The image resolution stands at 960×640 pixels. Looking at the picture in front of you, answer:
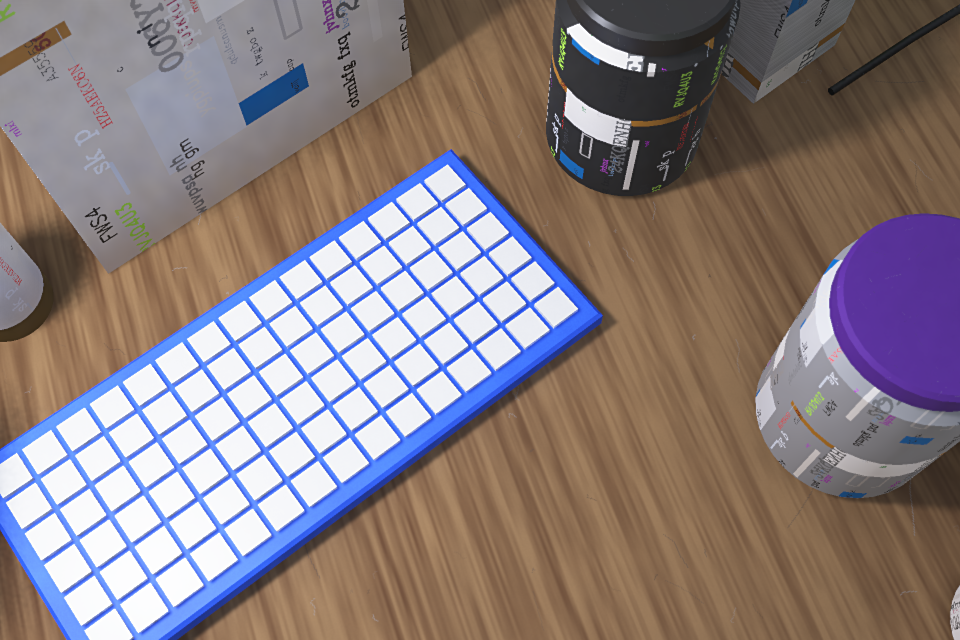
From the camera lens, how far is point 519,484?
0.541 metres

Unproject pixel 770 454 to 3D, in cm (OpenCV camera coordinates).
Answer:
(14.6, 6.8, 54.6)

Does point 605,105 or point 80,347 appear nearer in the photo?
point 605,105

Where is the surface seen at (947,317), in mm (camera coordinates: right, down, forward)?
(183, -1, 425)

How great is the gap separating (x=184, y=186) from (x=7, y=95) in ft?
0.438

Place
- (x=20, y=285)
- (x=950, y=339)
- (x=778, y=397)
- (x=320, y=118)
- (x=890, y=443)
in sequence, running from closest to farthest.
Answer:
1. (x=950, y=339)
2. (x=890, y=443)
3. (x=778, y=397)
4. (x=20, y=285)
5. (x=320, y=118)

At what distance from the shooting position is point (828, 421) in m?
0.469

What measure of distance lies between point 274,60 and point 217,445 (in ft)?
0.638

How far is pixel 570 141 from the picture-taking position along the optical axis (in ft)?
1.893

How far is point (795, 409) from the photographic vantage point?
49.1cm

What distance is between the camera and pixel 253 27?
51.8 centimetres

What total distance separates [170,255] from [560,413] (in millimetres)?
230

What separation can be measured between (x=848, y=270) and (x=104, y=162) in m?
0.343

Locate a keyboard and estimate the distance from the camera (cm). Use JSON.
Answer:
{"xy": [282, 408], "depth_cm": 54.4}

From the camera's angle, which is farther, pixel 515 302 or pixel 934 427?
pixel 515 302

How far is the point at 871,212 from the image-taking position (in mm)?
601

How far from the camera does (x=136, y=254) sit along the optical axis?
1.948 ft

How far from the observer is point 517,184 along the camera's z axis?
2.005 feet
